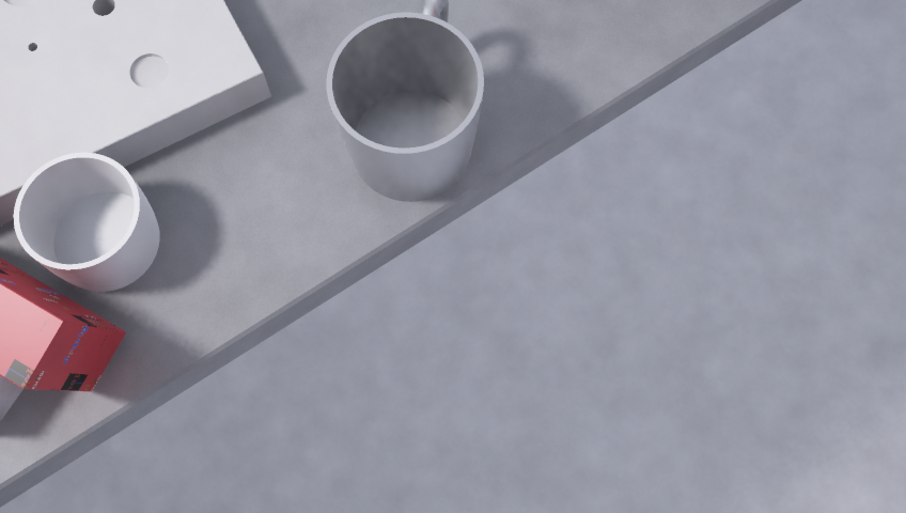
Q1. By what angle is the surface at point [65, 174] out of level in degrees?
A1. 89 degrees

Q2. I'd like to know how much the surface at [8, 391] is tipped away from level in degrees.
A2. 90 degrees

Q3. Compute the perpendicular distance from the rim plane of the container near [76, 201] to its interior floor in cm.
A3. 4.3 cm

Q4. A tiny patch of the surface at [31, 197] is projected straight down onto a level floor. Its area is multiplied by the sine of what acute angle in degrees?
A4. 0 degrees

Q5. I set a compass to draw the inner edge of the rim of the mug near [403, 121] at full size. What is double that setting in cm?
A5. 7.3 cm

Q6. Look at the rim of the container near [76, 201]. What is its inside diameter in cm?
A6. 5.8 cm

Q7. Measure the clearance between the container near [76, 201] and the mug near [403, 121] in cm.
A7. 10.7 cm

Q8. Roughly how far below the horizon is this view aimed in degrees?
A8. 72 degrees

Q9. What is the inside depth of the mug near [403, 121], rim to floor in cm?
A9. 7.1 cm

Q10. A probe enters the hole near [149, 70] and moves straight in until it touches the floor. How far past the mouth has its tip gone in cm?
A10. 0.3 cm

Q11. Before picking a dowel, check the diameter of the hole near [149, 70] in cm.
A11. 2.1 cm

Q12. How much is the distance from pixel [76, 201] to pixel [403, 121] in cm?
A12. 18.7 cm

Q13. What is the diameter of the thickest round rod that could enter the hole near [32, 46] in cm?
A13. 0.5 cm

